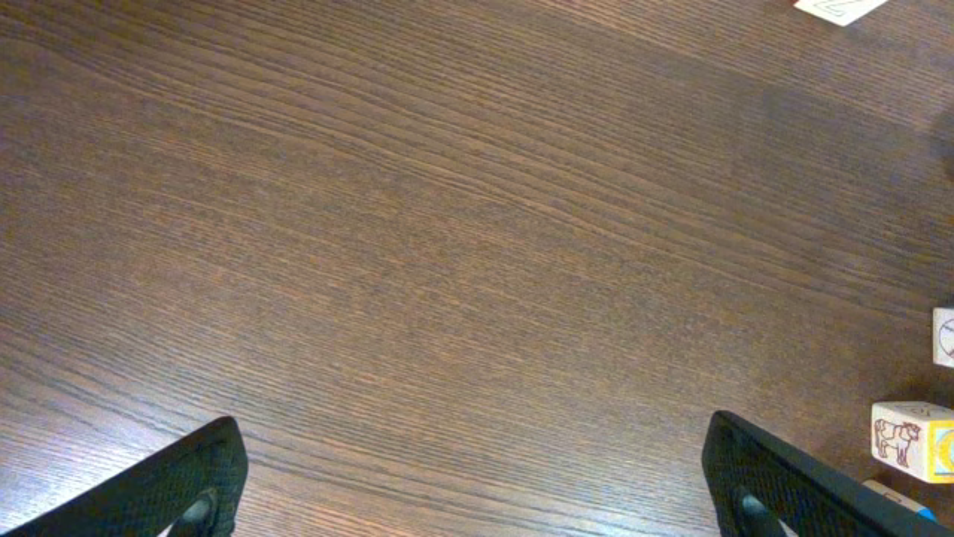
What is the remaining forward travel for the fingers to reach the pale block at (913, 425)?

10.8 centimeters

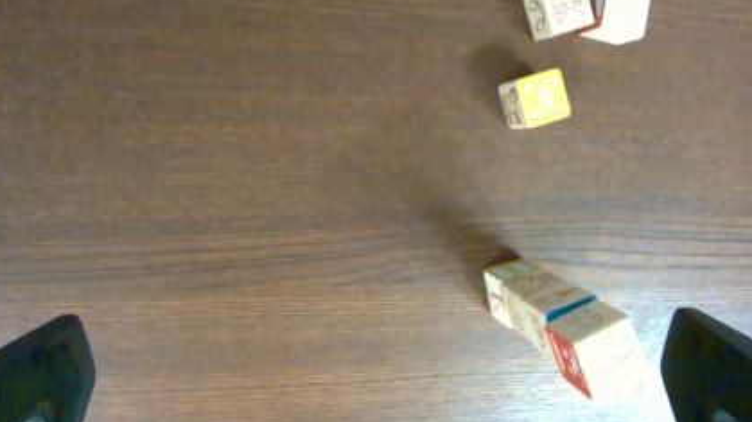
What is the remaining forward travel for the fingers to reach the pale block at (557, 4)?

29.1 centimeters

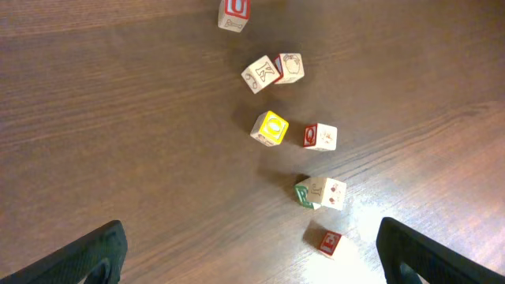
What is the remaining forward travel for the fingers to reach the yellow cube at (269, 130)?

20.3 centimeters

